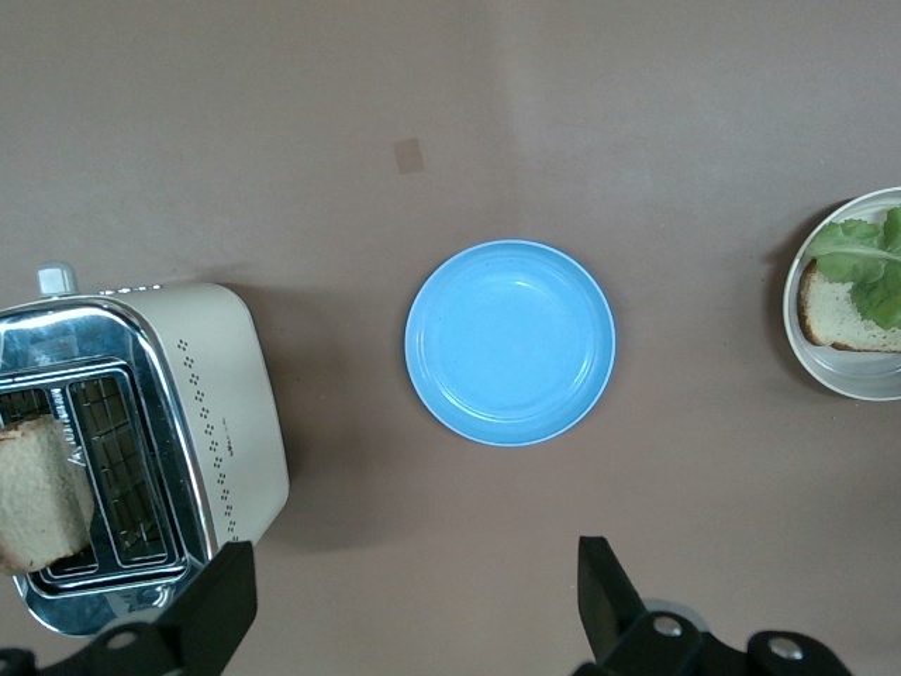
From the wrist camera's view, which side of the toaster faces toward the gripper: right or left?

right

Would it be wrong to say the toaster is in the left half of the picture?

no

